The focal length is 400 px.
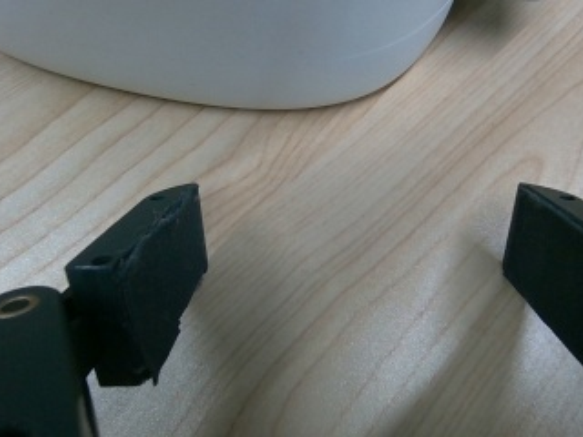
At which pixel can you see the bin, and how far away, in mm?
(217, 55), 105 mm

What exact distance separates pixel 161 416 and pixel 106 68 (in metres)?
0.096

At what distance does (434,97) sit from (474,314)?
0.068 metres

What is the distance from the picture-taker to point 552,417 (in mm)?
83

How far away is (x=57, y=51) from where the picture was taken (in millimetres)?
121

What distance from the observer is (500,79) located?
0.405 feet

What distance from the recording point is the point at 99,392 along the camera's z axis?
9.3 centimetres

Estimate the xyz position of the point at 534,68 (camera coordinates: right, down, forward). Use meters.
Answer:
(0.081, -0.050, 0.124)

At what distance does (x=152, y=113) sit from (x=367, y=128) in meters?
0.067

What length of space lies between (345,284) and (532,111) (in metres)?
0.082

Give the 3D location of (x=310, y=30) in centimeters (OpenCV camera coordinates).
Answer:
(0.5, -4.6, 9.6)

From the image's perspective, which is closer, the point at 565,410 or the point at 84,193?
the point at 565,410

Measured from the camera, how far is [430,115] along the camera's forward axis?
119 millimetres

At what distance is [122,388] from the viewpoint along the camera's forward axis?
0.308 feet

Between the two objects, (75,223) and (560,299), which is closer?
(560,299)

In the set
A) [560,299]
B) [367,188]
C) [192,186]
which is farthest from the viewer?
[367,188]

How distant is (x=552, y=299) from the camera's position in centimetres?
7.2

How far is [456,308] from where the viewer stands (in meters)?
0.095
